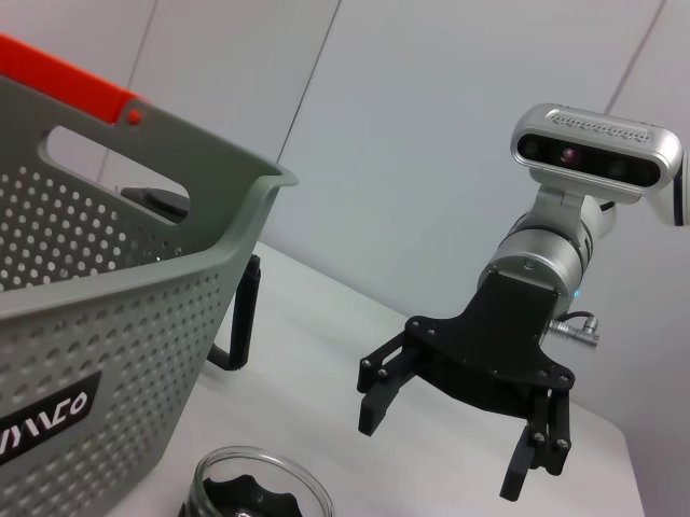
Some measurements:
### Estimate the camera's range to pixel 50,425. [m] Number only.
0.233

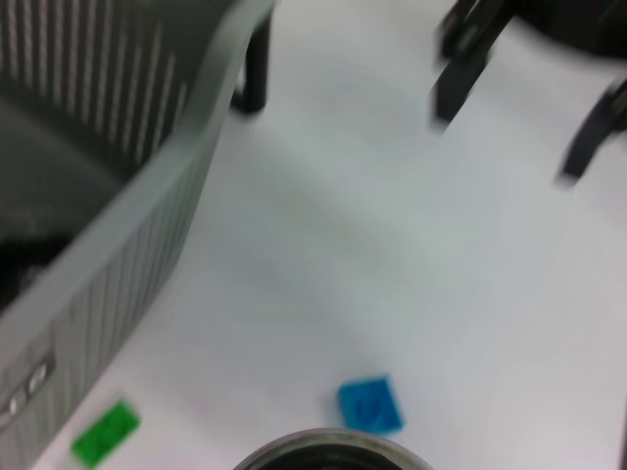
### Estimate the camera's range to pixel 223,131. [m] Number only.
0.452

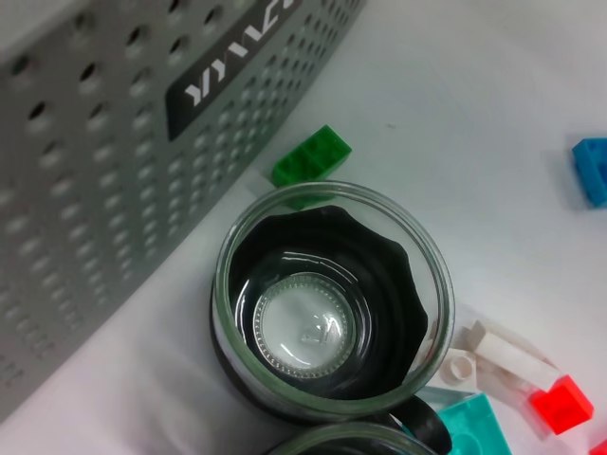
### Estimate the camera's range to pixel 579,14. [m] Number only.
0.323

